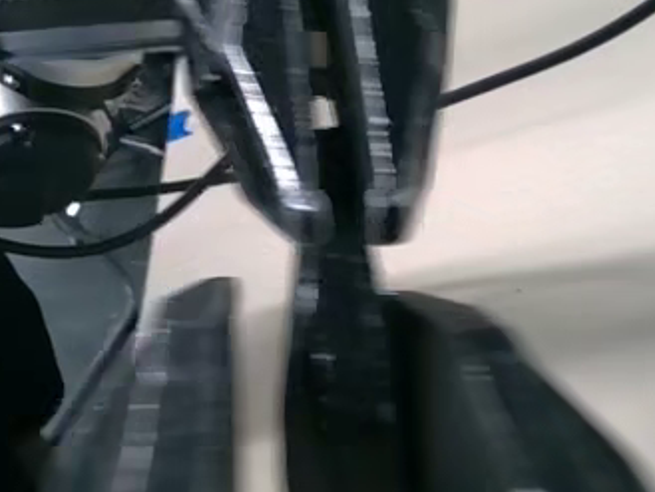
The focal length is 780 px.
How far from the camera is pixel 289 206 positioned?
0.089 m

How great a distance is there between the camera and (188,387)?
0.232ft

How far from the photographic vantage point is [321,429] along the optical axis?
0.280 feet

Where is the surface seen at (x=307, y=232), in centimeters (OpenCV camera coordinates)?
(-0.2, -0.2, 9.0)

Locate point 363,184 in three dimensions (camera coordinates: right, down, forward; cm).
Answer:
(0.4, -0.7, 9.3)

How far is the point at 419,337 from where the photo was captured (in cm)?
8.5

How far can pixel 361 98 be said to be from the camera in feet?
0.309

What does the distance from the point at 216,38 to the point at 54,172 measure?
0.729ft

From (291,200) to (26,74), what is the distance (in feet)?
0.729

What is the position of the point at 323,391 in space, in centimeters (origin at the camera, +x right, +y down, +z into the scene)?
(0.0, 1.6, 8.5)

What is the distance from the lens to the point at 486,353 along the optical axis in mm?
77

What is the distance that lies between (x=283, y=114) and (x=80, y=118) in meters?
0.224

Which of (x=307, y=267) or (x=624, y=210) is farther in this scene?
(x=624, y=210)

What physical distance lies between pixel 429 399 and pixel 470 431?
0.012 metres

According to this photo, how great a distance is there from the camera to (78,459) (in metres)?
0.064

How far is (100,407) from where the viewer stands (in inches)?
2.72

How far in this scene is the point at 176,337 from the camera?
79 mm

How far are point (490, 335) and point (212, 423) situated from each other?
2.9cm

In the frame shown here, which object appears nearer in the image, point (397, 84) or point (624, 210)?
point (397, 84)

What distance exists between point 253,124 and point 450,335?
0.105 feet
